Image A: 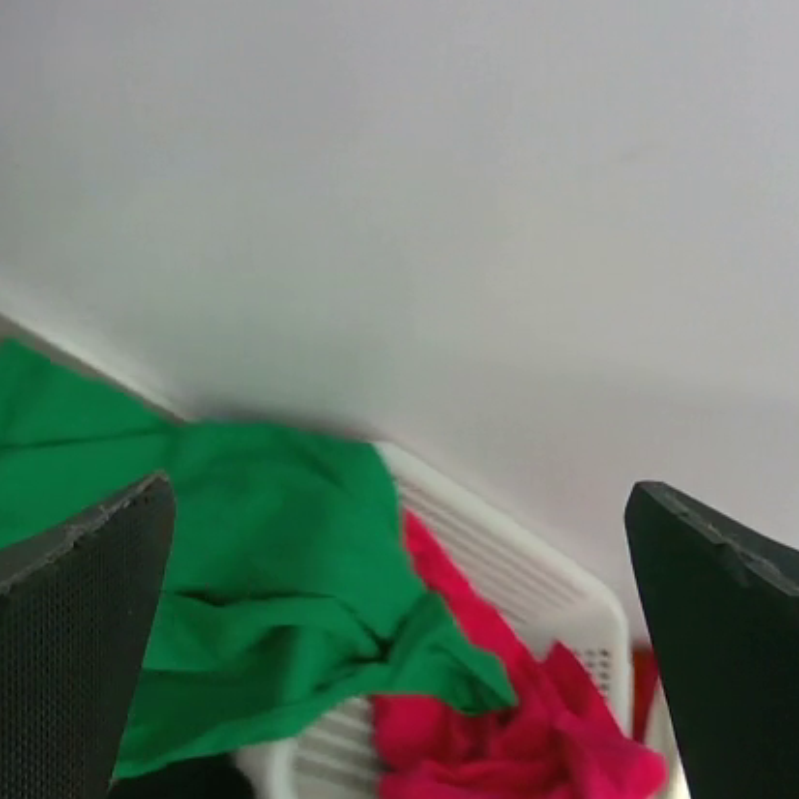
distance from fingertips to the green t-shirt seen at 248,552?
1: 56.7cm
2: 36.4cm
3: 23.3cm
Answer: 2
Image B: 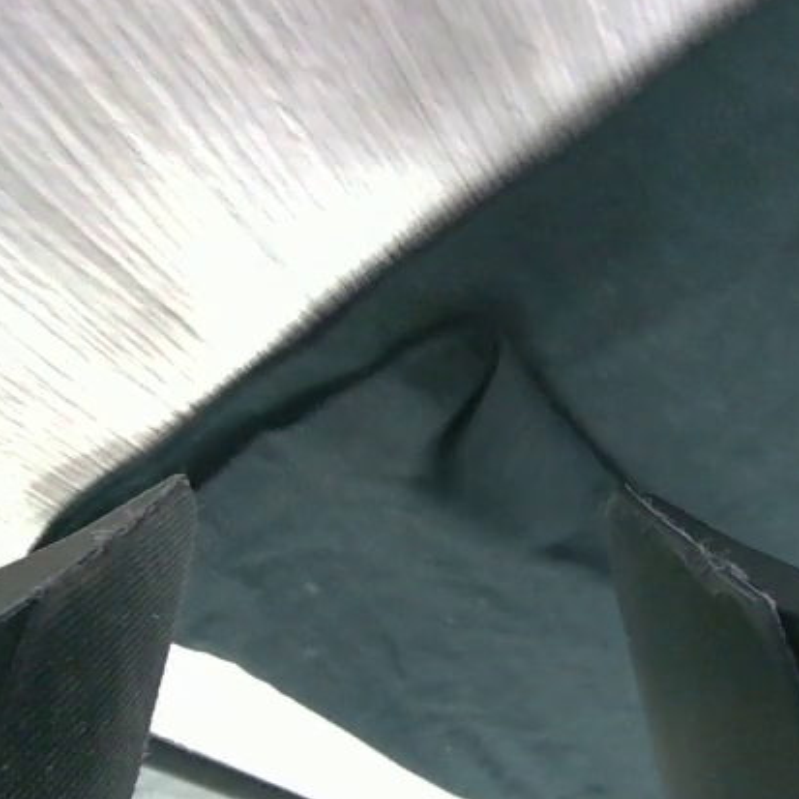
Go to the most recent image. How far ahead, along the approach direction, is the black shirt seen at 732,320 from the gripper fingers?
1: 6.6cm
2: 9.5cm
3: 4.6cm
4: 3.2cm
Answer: 3
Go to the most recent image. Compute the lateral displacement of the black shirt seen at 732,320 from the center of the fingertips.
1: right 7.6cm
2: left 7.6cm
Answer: 1
